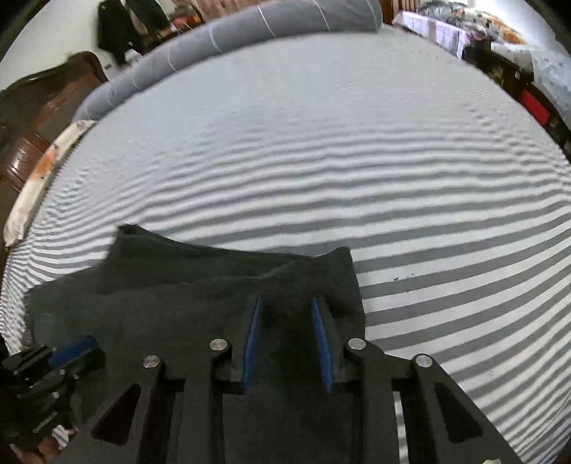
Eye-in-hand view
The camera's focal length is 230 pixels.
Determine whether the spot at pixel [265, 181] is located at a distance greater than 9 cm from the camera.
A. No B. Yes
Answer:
B
